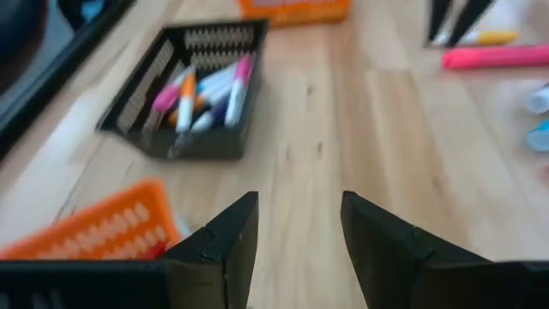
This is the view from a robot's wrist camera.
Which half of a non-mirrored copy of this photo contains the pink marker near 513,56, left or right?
Right.

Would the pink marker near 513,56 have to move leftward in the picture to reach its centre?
Yes.

